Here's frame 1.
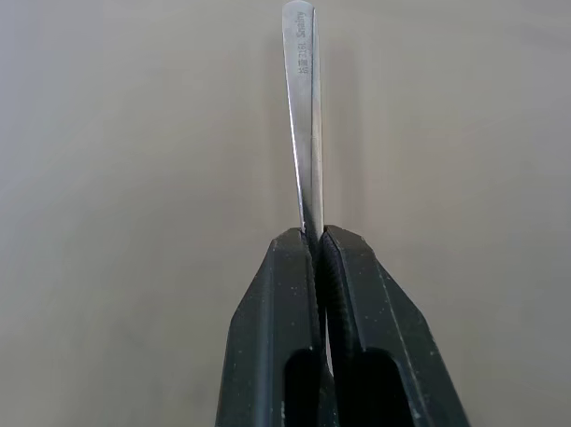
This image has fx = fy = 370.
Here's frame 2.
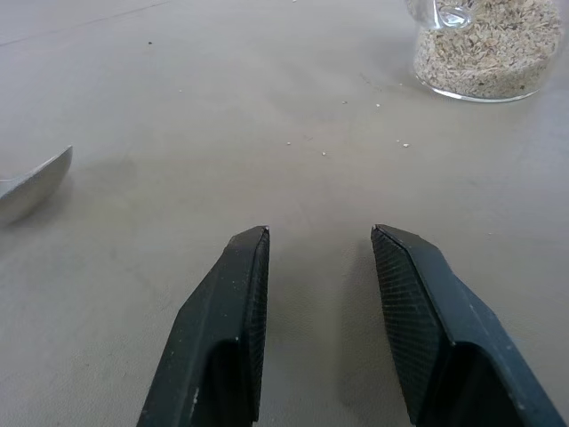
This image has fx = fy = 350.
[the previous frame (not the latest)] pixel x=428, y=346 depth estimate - 61 mm
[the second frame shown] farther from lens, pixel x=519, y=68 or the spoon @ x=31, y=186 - pixel x=519, y=68
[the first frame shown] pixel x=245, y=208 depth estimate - 120 mm
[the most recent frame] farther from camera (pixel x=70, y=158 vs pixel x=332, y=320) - pixel x=70, y=158
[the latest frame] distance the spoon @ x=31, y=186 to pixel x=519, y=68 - 199 mm
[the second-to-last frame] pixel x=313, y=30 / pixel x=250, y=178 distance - 53 mm
